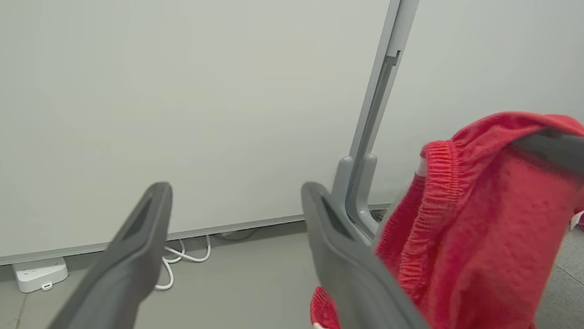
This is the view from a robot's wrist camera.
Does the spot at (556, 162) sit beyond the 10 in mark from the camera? No
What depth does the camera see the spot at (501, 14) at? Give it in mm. 887 mm
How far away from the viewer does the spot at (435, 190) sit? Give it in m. 0.198 m
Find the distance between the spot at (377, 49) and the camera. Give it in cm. 78.2 cm
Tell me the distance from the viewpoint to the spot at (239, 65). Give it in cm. 65.0 cm
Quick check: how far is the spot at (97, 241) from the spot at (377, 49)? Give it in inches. 28.6 in
